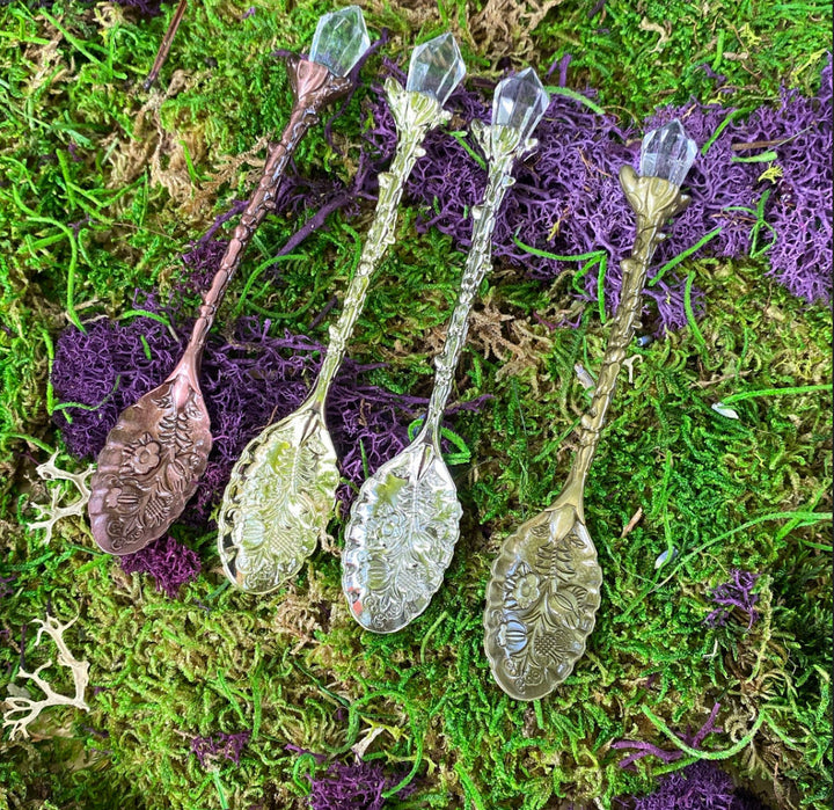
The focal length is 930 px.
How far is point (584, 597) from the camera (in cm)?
18.4
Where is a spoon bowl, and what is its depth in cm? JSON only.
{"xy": [400, 538], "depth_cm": 18.7}
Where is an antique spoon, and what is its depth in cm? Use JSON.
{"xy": [558, 533], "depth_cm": 18.5}
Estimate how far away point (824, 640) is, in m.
0.183
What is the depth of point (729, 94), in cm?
19.0
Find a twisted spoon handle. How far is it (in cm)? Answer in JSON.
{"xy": [624, 322], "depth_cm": 18.3}
